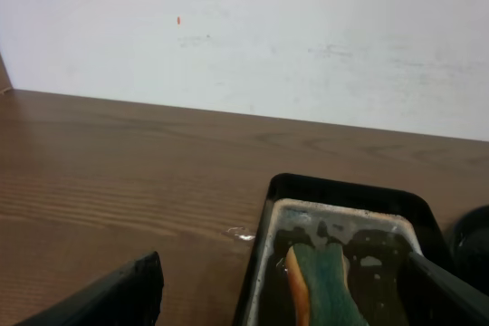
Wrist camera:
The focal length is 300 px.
Q: Moving forward 53 cm along where it's aimed, does the hand stay short of the wet pan at pixel (352, 192)?
A: No.
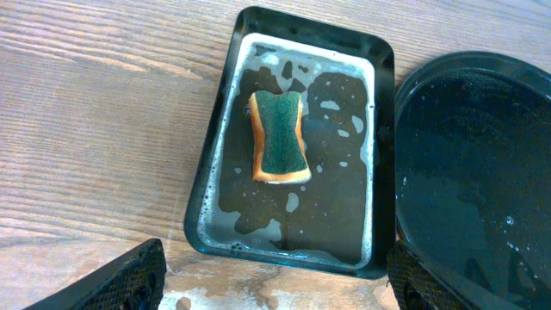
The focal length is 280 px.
Q: Moving forward 9.8 cm along where it's aimed, does the hand stay short of the pan at pixel (336, 207)?
A: Yes.
